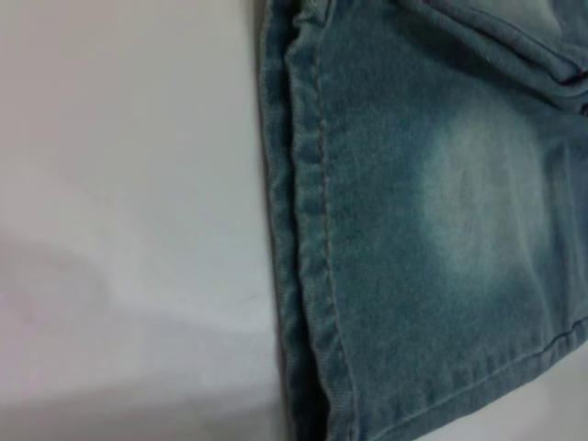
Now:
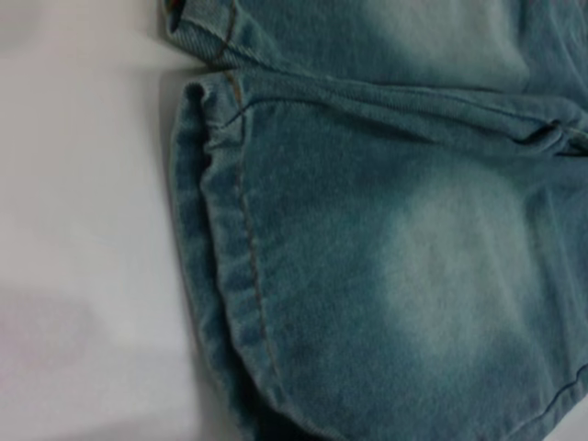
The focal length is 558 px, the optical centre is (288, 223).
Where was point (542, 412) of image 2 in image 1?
[541, 350]
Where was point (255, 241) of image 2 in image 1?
[324, 122]
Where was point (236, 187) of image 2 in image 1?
[313, 68]
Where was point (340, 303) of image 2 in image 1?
[386, 201]
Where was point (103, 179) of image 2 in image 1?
[205, 32]
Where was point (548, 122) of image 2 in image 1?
[582, 71]
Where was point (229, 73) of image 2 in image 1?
out of view
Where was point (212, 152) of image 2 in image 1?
[301, 24]
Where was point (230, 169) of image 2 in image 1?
[309, 49]
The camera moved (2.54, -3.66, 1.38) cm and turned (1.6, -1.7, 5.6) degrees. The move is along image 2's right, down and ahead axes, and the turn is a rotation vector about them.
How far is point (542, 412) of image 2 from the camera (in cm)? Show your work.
Same point in image 1: (541, 350)
Lens distortion: small
Corrected for the turn = (541, 350) rotated by (-1.6, 1.7, -5.6) degrees = (575, 342)
Disparity in y = 342 - 412 = -70 px
Pixels from centre = 342 - 223 = 119 px
Depth = (focal length × move down - pixels from centre × move ahead) / disparity = (558 × (-3.66) - 119 × 1.38) / (-70) = (-2042.28 - 164.22) / (-70) = -2206.5 / (-70) = 31.5 cm
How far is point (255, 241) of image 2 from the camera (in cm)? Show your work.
Same point in image 1: (324, 122)
Lens distortion: small
Corrected for the turn = (324, 122) rotated by (-1.6, 1.7, -5.6) degrees = (331, 134)
Disparity in y = 134 - 241 = -107 px
Pixels from centre = 134 - 223 = -89 px
Depth = (focal length × move down - pixels from centre × move ahead) / disparity = (558 × (-3.66) - (-89) × 1.38) / (-107) = (-2042.28 - (-122.82)) / (-107) = -1919.46 / (-107) = 17.9 cm
